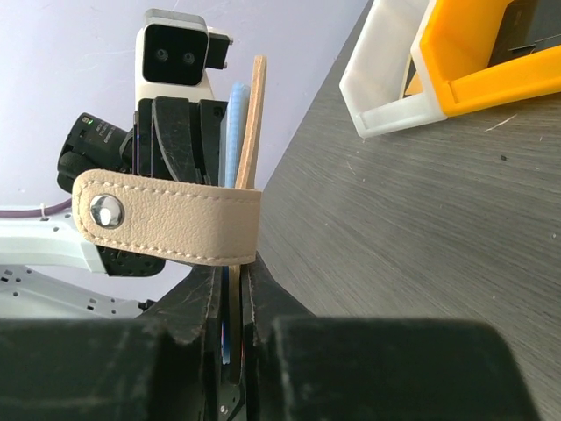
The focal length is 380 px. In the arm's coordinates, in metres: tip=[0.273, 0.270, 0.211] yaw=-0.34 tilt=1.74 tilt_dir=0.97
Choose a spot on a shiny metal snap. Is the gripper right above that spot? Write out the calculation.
Shiny metal snap: pixel (102, 210)
Going straight down, the gripper lands at: (537, 405)
Offset right in the picture ≈ 0.020 m, after correcting for the viewing angle (in raw pixels, the point is left of the landing spot)
Offset up in the picture ≈ -0.038 m, after correcting for the viewing angle (in raw pixels, the point is above the landing spot)
Picture right, in the arm's axes = (cos(yaw), sin(yaw)) = (cos(-0.34), sin(-0.34)) = (0.943, -0.333)
Picture up, in the arm's axes = (-sin(yaw), cos(yaw)) = (0.333, 0.943)
Move = offset right × picture right + offset up × picture up = 0.020 × (0.943, -0.333) + (-0.038) × (0.333, 0.943) = (0.006, -0.042) m
New position = tip + move = (0.273, 0.270) + (0.006, -0.042) = (0.279, 0.228) m
Distance to move = √(0.006² + (-0.042)²) = 0.042 m
Lined up (within 0.02 m)? 0.042 ≥ 0.02, so no
